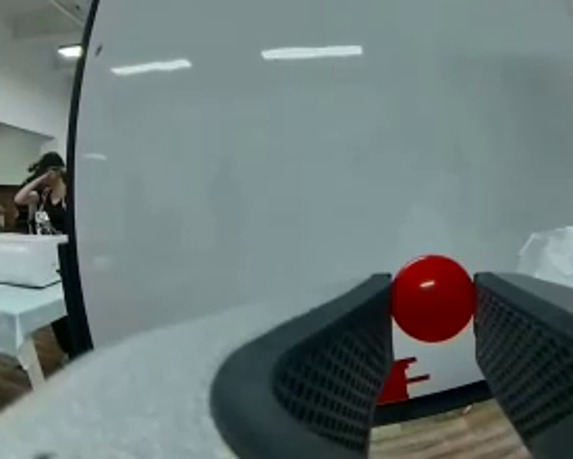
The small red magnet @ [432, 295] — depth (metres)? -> It's roughly 0.103 meters from the lens.
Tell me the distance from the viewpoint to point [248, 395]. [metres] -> The camera is 0.063 meters from point [248, 395].
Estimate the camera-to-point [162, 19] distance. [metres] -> It's about 0.563 meters away.
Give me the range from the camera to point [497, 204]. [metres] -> The camera is 0.469 meters from point [497, 204].
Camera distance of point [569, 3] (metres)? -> It's roughly 0.367 meters from the lens.
